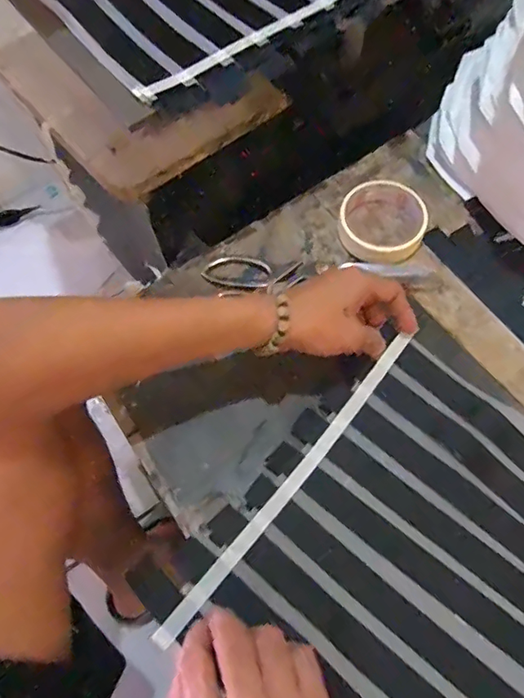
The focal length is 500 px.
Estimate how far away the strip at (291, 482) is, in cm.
40.4
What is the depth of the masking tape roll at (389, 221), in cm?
51.8
